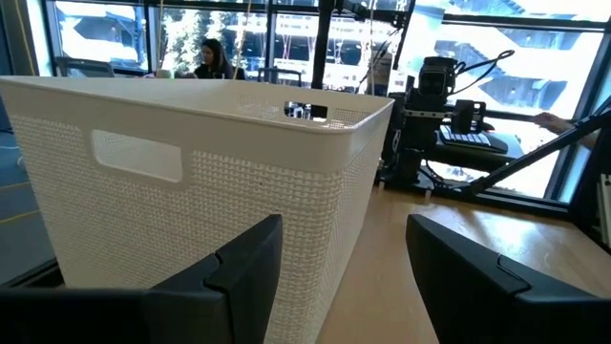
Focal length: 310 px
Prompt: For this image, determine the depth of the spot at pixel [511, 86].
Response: About 301.1 centimeters from the camera.

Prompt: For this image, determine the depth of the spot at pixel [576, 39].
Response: About 276.7 centimeters from the camera.

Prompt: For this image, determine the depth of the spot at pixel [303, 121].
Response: About 54.4 centimeters from the camera.

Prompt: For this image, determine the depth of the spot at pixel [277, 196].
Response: About 17.0 centimeters from the camera.

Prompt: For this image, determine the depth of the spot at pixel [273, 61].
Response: About 337.2 centimeters from the camera.

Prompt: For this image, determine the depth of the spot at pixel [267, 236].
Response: About 8.5 centimeters from the camera.

